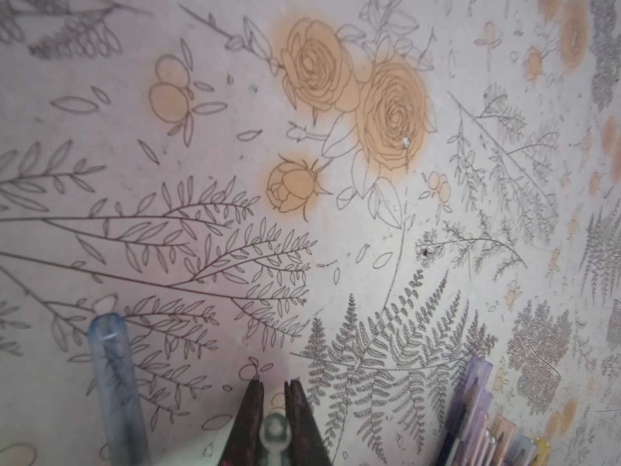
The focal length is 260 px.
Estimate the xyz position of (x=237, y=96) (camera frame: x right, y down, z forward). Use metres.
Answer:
(-0.023, -0.039, 0.080)

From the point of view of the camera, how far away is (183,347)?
0.077 m

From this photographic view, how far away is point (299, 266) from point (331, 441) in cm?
7.9

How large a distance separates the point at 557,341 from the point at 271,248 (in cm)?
28.6

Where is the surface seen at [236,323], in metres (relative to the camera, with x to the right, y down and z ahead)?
(-0.026, 0.029, 0.086)

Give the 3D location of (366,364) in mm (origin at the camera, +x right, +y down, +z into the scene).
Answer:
(25, 58, 123)

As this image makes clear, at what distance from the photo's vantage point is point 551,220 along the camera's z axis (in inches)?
8.38

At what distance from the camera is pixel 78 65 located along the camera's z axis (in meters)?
0.058

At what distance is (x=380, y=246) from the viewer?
121mm

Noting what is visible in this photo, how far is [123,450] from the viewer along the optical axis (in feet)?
0.228

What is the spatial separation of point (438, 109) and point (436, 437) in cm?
17.3

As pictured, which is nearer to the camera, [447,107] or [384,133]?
[384,133]

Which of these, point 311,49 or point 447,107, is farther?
point 447,107

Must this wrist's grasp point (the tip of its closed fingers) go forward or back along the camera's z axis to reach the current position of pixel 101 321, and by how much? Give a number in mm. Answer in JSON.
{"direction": "back", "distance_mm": 32}

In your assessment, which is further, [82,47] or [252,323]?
[252,323]

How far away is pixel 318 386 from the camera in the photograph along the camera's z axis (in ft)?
0.357

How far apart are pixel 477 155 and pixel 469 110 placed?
23mm

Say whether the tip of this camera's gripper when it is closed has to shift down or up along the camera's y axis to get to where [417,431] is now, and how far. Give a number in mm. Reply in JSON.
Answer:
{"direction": "down", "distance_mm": 51}

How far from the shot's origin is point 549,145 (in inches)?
7.72

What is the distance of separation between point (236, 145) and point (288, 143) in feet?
0.061

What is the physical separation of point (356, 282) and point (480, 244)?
9.5cm

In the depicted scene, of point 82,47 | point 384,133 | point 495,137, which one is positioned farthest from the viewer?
point 495,137

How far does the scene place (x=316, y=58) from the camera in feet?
0.306

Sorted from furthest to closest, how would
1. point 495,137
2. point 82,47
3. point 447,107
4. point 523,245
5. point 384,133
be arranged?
1. point 523,245
2. point 495,137
3. point 447,107
4. point 384,133
5. point 82,47

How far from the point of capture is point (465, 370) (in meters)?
0.174

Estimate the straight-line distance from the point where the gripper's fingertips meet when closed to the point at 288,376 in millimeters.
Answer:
8

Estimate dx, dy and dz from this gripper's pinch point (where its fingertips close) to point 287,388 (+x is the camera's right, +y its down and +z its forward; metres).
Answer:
(0.004, -0.002, -0.003)
